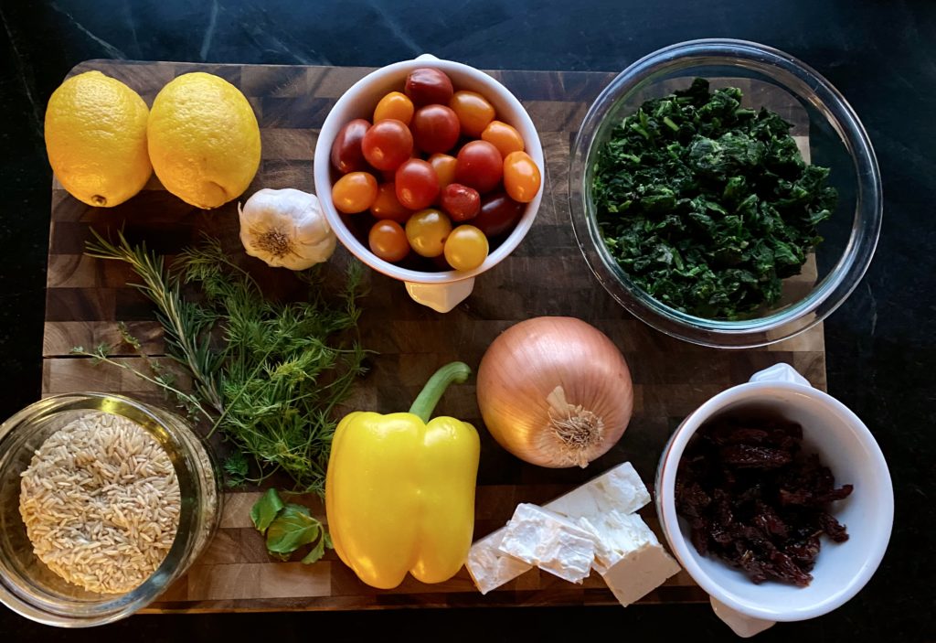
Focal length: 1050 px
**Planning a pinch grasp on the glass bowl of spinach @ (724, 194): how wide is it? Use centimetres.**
It's about 17.5 centimetres across.

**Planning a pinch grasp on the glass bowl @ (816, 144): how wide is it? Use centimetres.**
It's about 17.8 centimetres across.

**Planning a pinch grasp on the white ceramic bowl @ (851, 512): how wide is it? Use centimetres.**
It's about 12.8 centimetres across.

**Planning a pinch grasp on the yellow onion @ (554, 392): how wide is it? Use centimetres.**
It's about 8.6 centimetres across.

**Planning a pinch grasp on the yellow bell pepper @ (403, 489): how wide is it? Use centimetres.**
It's about 8.1 centimetres across.

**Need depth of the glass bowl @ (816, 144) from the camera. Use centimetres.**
I'd say 61.3 centimetres.

